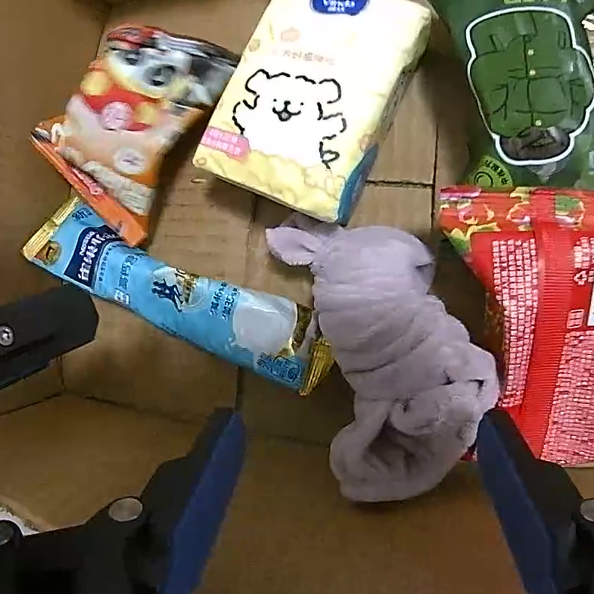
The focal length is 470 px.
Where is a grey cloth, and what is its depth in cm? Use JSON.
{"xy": [423, 386], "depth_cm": 14.8}
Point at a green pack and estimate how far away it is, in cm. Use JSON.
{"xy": [515, 17], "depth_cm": 14.0}
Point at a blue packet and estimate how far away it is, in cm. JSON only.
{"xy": [268, 334], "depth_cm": 18.6}
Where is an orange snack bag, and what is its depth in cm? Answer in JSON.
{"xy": [150, 85], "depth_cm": 17.0}
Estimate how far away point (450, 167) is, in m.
0.19
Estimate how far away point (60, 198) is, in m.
0.22
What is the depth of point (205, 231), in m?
0.21
